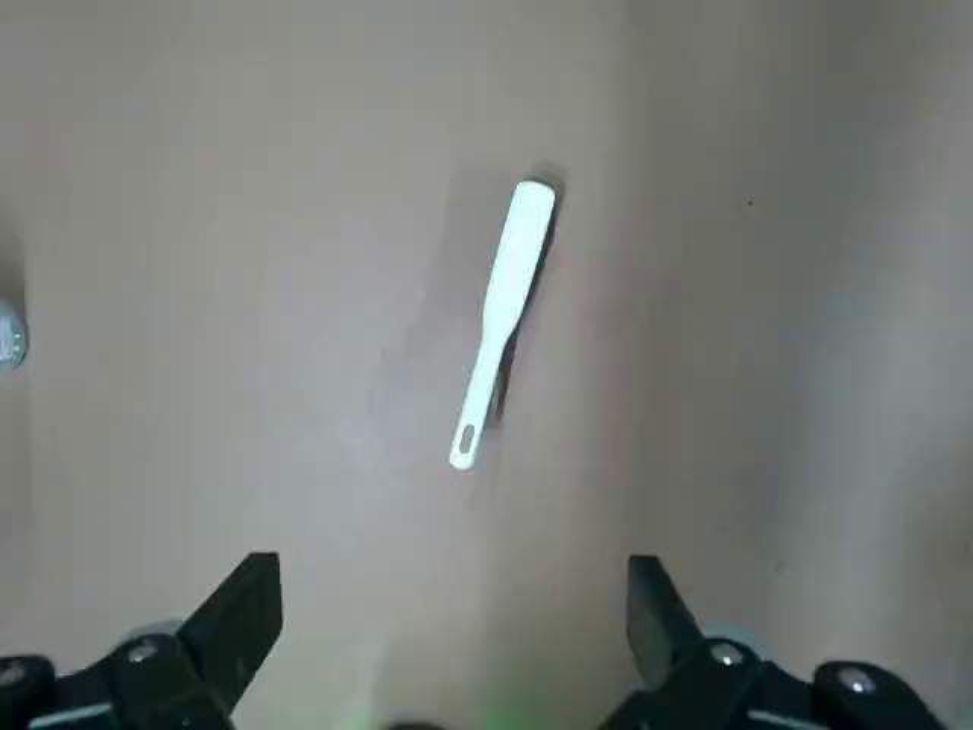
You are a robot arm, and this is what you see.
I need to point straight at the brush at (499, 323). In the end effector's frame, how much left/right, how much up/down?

Move the gripper 1.1 cm to the right and 4.6 cm up.

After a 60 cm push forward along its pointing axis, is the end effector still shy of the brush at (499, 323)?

No.

